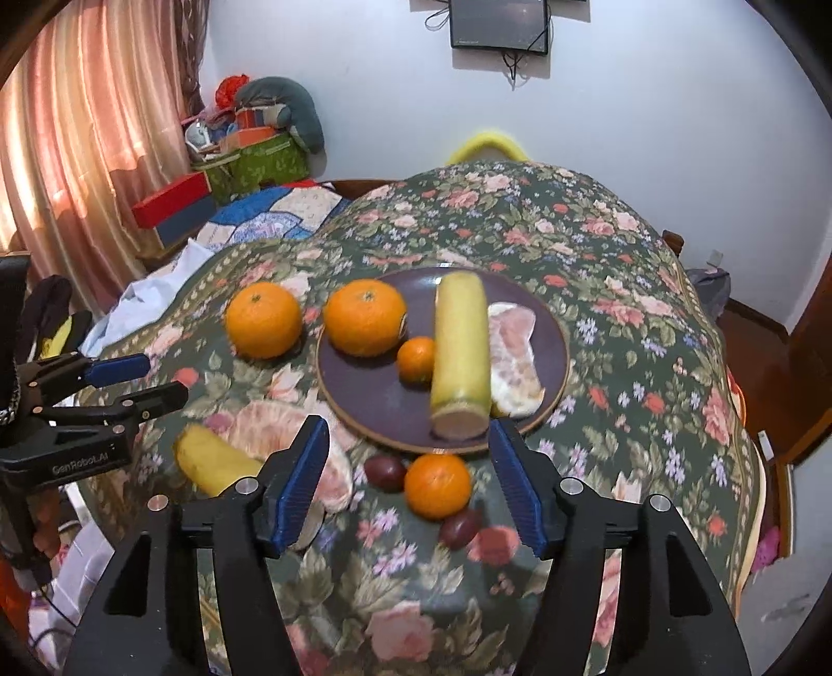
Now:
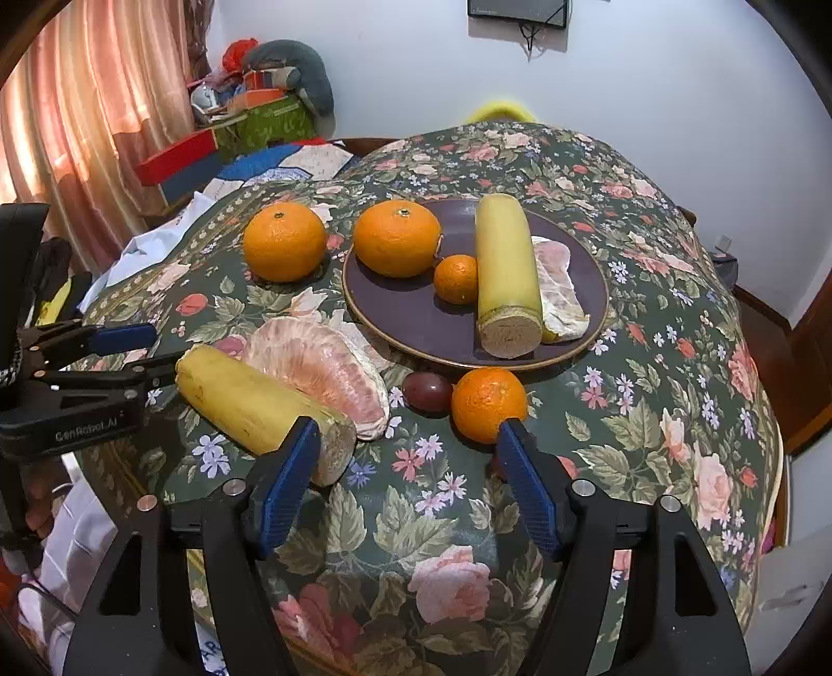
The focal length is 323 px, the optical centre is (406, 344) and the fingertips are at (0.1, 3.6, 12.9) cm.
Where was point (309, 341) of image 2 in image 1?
[284, 425]
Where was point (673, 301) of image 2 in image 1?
[643, 355]
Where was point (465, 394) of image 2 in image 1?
[413, 480]
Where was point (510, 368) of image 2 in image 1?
[458, 451]
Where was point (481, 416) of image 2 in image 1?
[426, 498]
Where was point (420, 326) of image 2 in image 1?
[383, 408]
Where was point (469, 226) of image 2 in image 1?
[433, 304]
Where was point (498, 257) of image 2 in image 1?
[450, 348]
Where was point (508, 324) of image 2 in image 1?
[453, 416]
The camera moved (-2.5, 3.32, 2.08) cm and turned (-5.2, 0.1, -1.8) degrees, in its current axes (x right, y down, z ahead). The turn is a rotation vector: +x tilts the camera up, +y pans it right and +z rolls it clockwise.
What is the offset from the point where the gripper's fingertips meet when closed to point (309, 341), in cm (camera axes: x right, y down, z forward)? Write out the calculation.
Match in image 1: (284, 425)
Lens distortion: too large to triangulate
Depth by eye ≈ 17.0 cm
Right of the camera ≈ -5.3 cm
Down from the camera ≈ -0.2 cm
Offset = (right, down, depth) - fingertips = (-5.3, -0.2, 17.0) - (0.1, 3.6, 12.9) = (-5.4, -3.8, 4.1) cm
Between the fingers? no
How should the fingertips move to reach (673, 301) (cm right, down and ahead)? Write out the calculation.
Match in image 1: (643, 355)
Lens distortion: too large to triangulate
Depth by eye ≈ 21.0 cm
Right of the camera ≈ 23.5 cm
Down from the camera ≈ -3.8 cm
Offset = (right, down, depth) - fingertips = (23.5, -3.8, 21.0) - (0.1, 3.6, 12.9) = (23.4, -7.4, 8.1) cm
Between the fingers? no
